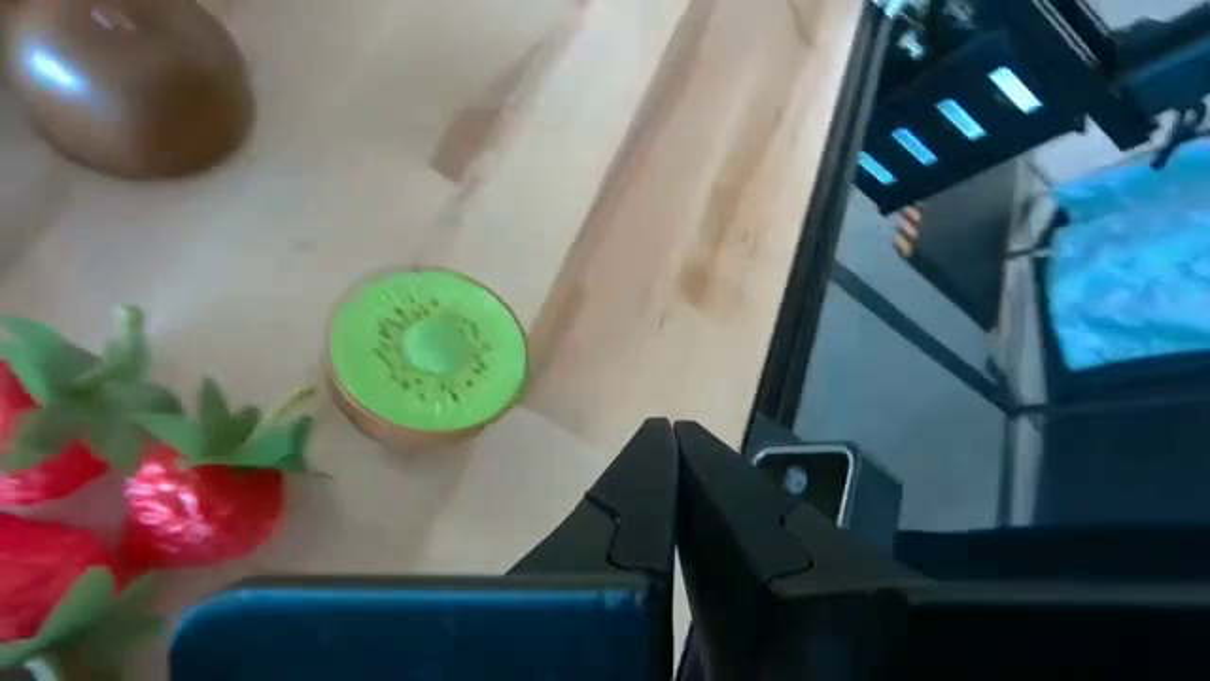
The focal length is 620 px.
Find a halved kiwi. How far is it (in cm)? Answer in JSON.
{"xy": [426, 339], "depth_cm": 15.5}
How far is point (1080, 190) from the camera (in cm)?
198.0
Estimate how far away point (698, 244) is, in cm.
24.9
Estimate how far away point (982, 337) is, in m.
1.85
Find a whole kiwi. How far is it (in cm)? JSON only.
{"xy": [127, 74], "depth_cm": 14.1}
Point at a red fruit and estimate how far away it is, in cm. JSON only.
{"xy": [44, 483], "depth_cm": 12.0}
